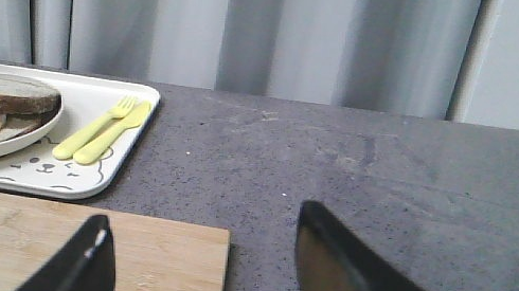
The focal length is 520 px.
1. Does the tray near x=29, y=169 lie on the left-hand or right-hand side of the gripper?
left
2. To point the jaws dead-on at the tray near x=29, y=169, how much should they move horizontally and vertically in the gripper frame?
left: 17.1 centimeters / down: 16.7 centimeters
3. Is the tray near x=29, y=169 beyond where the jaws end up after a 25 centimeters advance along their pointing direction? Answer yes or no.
yes
